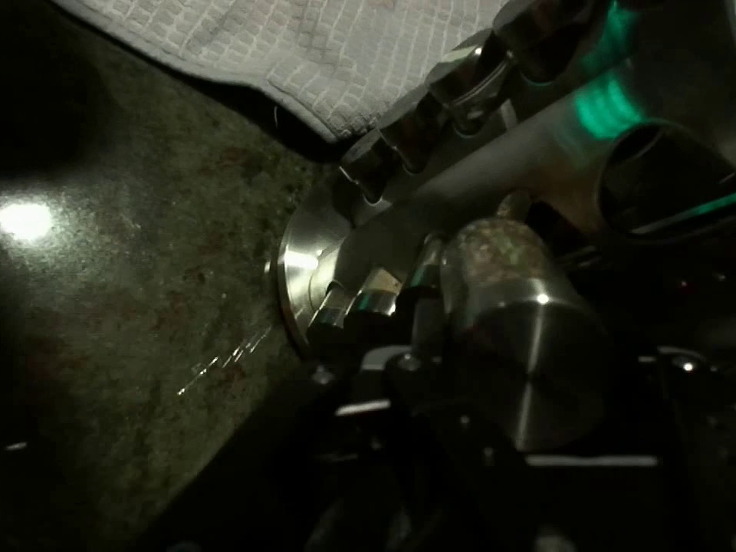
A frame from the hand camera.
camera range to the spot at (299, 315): 39.1 centimetres
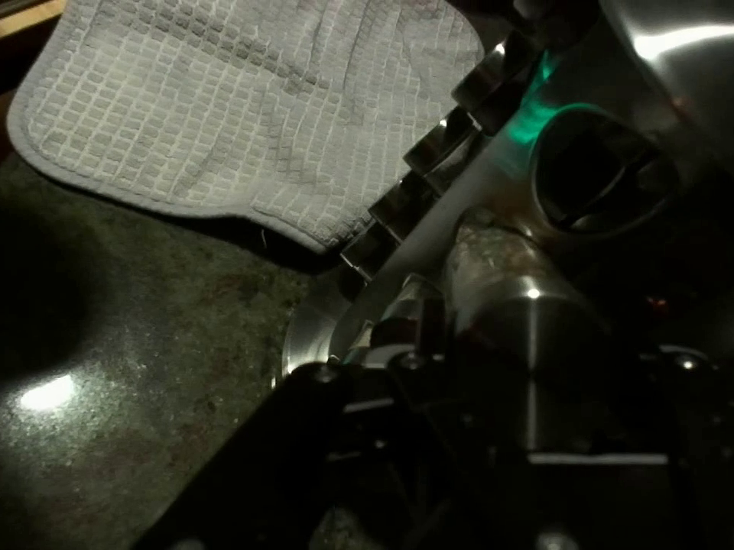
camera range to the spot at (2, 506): 33.1 centimetres
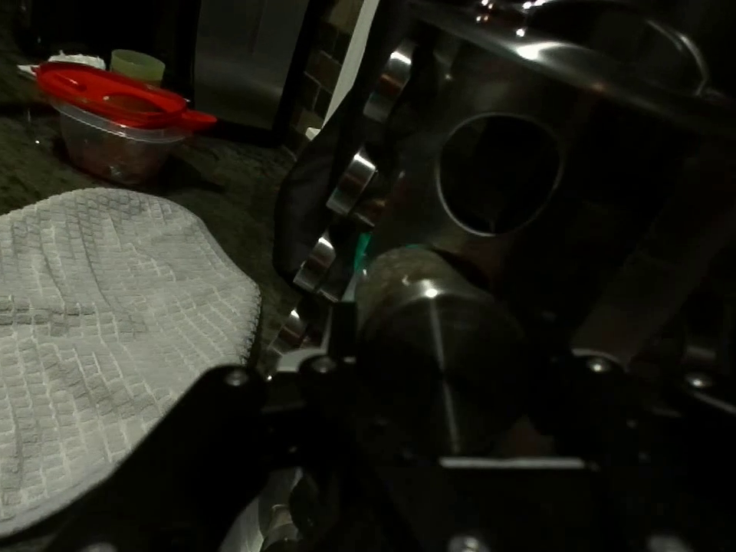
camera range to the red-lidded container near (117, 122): 67.0 centimetres
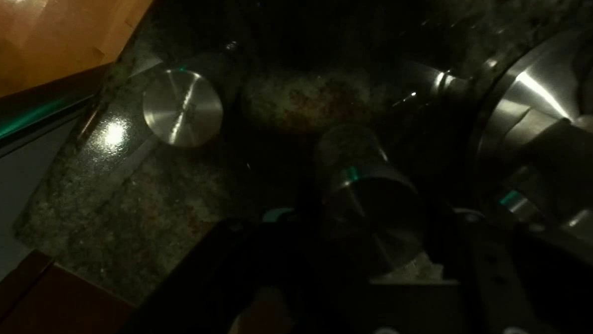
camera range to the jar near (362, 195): 13.9 centimetres
